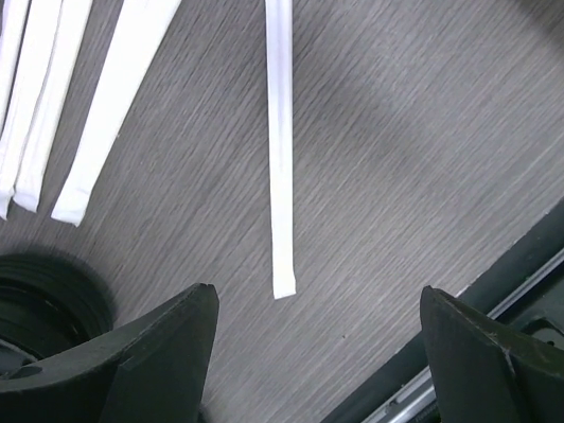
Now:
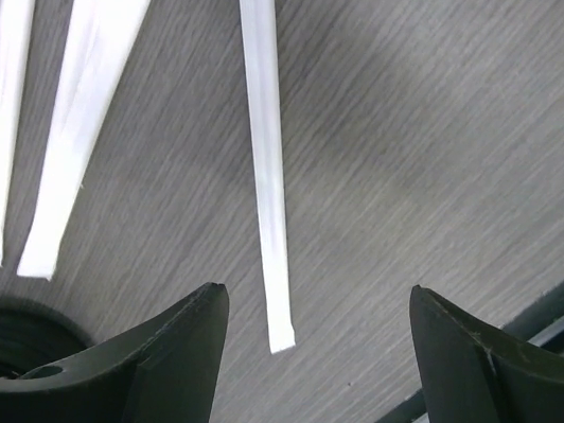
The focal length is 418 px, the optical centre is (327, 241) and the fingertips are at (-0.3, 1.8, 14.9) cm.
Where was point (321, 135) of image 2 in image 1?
[325, 92]
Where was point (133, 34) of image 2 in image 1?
[177, 2]
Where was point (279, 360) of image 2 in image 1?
[280, 311]
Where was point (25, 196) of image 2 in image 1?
[67, 144]
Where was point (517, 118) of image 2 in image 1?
[484, 79]
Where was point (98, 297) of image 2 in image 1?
[119, 245]
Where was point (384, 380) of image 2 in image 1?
[376, 332]
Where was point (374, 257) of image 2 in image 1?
[368, 205]
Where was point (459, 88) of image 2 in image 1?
[437, 53]
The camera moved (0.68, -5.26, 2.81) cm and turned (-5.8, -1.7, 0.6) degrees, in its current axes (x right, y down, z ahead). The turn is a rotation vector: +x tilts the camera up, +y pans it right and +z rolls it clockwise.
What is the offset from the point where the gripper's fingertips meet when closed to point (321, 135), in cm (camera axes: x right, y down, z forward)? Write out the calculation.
In image 1: (325, 92)
Lens distortion: small
With the camera's turn undone = (325, 92) rotated by (5.8, 1.7, -0.6) degrees = (336, 42)
Shift in y = 42 - 135 = -93 px
Pixels from centre = 42 - 241 = -199 px
Depth = (focal length × move down - pixels from centre × move ahead) / shift = (418 × (-5.26) - (-199) × 2.81) / (-93) = (-2198.68 - (-559.19)) / (-93) = -1639.49 / (-93) = 17.6 cm
Right of the camera = (x - centre x) × depth / focal length = (321 - 327) × 17.6 / 418 = -0.3 cm
Down from the camera = (y - centre y) × depth / focal length = (135 - 241) × 17.6 / 418 = -4.5 cm
Offset = (right, down, depth) - fingertips = (-0.3, -4.5, 17.6) - (-0.3, 1.8, 14.9) = (0.0, -6.3, 2.7) cm
Between the fingers? no
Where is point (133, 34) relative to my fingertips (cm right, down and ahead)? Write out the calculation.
In image 1: (177, 2)
Lens distortion: small
With the camera's turn undone = (177, 2) rotated by (5.8, 1.7, -0.6) degrees = (179, -53)
Shift in y = -53 - 34 = -87 px
Pixels from centre = -53 - 241 = -294 px
Depth = (focal length × move down - pixels from centre × move ahead) / shift = (418 × (-5.26) - (-294) × 2.81) / (-87) = (-2198.68 - (-826.14)) / (-87) = -1372.54 / (-87) = 15.8 cm
Right of the camera ≈ -7.4 cm
Down from the camera ≈ -8.0 cm
Offset = (right, down, depth) - fingertips = (-7.4, -8.0, 15.8) - (-0.3, 1.8, 14.9) = (-7.1, -9.8, 0.9) cm
Between the fingers? no
